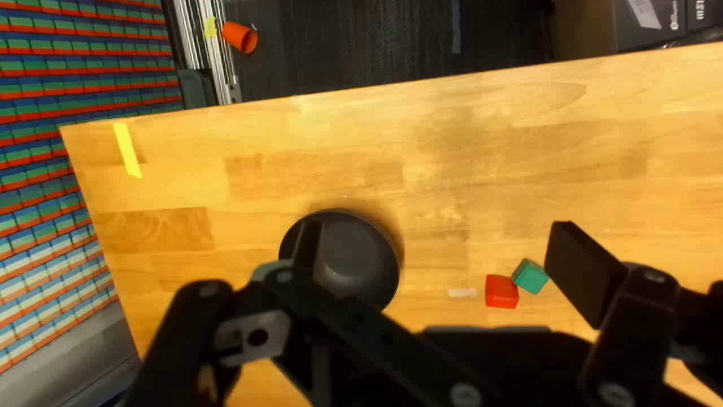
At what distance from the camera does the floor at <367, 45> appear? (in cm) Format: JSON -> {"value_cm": 139.5}
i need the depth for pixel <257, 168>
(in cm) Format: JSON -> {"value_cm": 63.3}
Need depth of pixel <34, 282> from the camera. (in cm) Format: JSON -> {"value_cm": 80.6}
